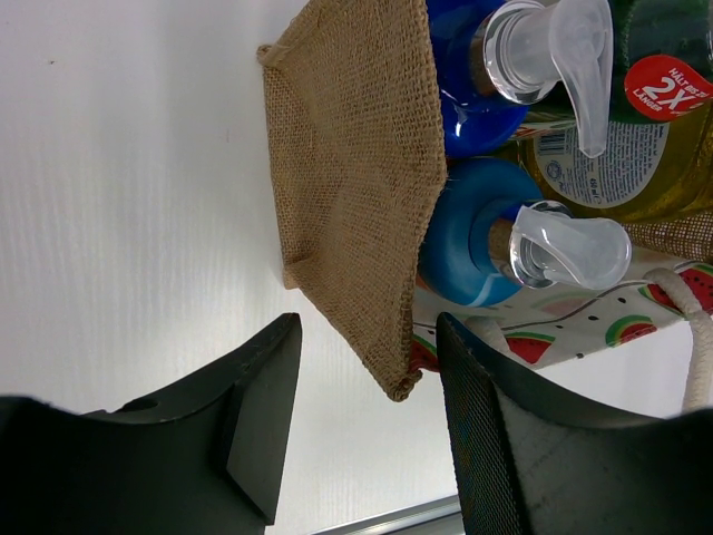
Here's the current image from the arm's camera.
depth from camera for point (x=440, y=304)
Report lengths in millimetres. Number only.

167

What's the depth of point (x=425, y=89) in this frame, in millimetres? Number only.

117

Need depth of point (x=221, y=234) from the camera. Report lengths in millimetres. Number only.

249

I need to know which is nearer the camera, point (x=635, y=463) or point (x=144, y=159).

point (x=635, y=463)

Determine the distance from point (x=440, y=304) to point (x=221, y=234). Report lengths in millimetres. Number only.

142

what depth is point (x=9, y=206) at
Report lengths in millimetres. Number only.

208

